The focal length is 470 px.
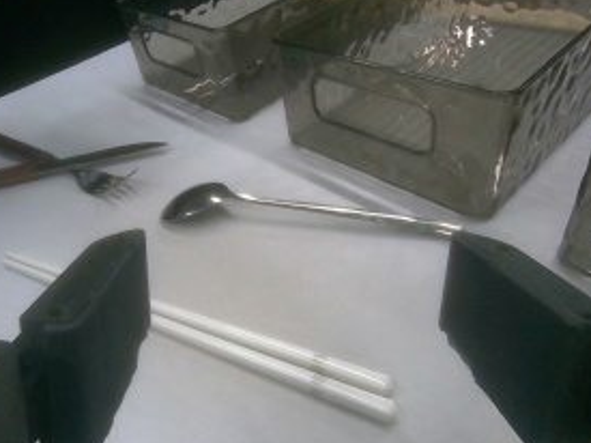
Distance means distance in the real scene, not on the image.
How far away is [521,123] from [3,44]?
3.974 ft

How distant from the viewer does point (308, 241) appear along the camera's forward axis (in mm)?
266

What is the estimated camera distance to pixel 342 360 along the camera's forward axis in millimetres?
210

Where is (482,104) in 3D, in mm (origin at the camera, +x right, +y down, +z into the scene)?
(83, -53, 219)

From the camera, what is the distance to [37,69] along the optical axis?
1.12m

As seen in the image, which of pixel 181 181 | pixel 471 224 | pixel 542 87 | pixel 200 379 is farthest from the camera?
pixel 181 181

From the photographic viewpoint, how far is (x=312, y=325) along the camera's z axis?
8.82 inches

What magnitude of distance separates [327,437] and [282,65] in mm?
217

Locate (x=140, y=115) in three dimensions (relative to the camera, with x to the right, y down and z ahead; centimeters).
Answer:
(-13.9, -9.5, 40.7)

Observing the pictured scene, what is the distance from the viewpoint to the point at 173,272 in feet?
0.85

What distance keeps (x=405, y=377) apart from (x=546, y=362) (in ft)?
0.44

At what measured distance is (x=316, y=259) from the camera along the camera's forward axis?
0.26 metres

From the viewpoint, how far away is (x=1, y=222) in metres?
0.31

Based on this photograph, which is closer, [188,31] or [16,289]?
[16,289]

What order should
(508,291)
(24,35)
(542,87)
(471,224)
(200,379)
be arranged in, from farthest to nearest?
(24,35)
(471,224)
(542,87)
(200,379)
(508,291)

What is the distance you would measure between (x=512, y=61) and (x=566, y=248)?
21.8cm

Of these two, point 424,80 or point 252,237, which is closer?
point 424,80

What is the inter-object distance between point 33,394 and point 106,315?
0.01m

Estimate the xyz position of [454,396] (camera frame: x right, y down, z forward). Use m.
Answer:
(0.063, 0.070, 0.192)

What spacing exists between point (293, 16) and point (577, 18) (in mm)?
238

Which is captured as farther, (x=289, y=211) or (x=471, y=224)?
(x=289, y=211)

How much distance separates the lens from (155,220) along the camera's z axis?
0.30 m

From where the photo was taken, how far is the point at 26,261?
0.915 feet
